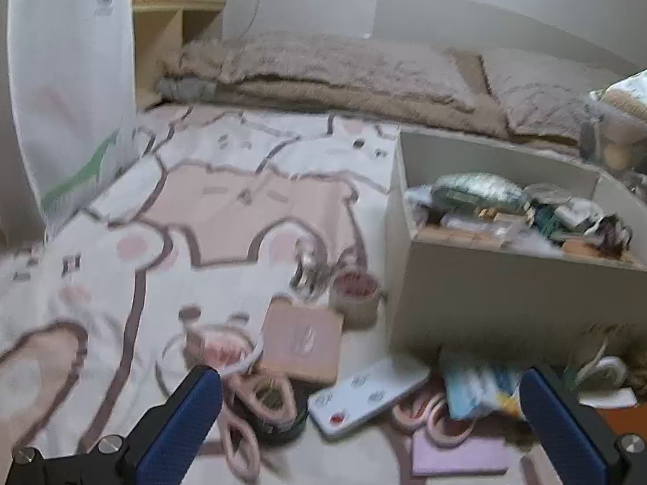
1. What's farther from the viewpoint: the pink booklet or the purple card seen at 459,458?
The pink booklet
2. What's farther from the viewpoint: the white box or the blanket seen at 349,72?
The blanket
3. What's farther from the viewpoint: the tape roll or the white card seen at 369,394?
The tape roll
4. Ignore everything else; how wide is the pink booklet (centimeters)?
6.0 cm
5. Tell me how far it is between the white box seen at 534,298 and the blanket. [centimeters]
79.8 cm
